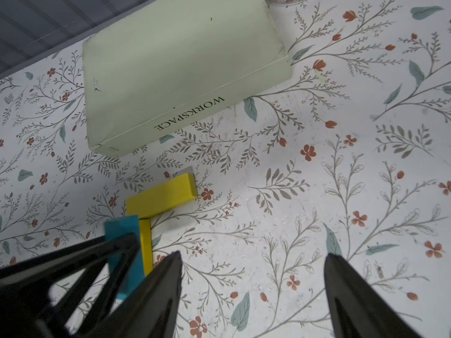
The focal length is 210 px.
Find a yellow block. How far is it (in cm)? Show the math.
Position in the image: (175, 192)
Edges: (126, 212), (195, 184)
Size in the image = sqrt((195 - 126)**2 + (212 - 184)**2) = 74 px
Real size ~ 9.2 cm
Distance = focal length * real size / size in the image = 210 * 9.2 / 74 = 26.1 cm
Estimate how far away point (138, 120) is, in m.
0.26
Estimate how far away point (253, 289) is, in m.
0.22
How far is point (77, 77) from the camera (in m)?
0.37
